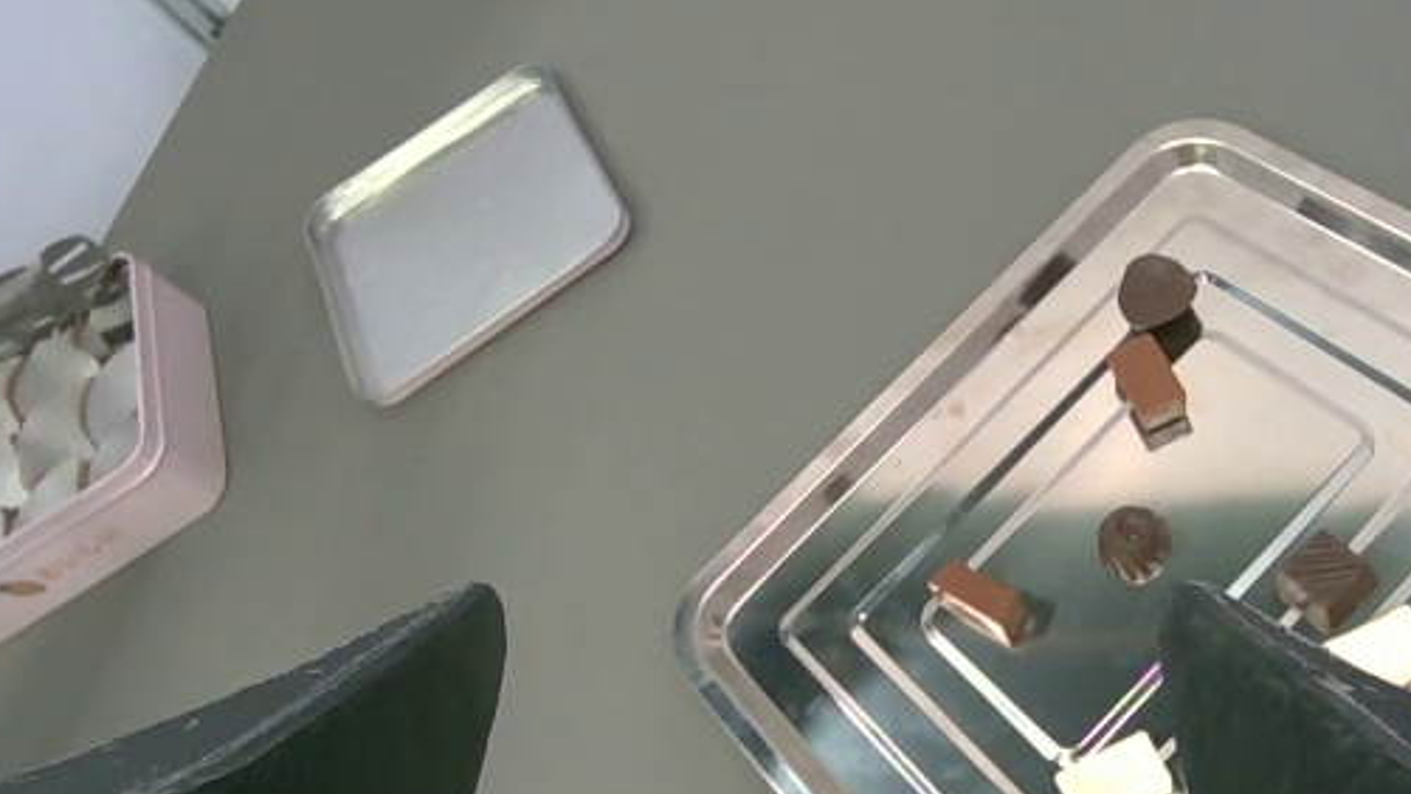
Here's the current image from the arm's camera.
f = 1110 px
**will need to grip the chocolate at (1327,578), how wide is it
Measure in mm. Reply in plain English.**
Looks like 29 mm.

**Compute the depth of the chocolate at (1327,578) in camera coordinates. Measure in mm. Reply in plain English.**
The chocolate at (1327,578) sits about 396 mm away.

**What's the camera's distance to the steel tray at (1398,389)? Measure in mm. Reply in plain English.**
Looks like 431 mm.

